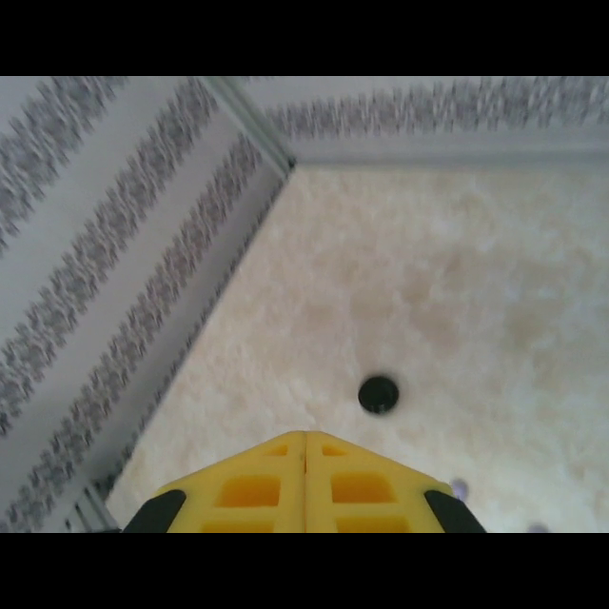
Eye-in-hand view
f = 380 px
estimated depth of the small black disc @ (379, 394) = 43 cm
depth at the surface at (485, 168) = 51 cm
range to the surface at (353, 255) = 57 cm
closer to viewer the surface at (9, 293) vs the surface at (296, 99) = The surface at (9, 293)
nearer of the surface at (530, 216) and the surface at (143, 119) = The surface at (530, 216)
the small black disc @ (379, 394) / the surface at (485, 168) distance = 34 cm
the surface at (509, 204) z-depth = 47 cm
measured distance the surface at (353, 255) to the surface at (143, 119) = 40 cm
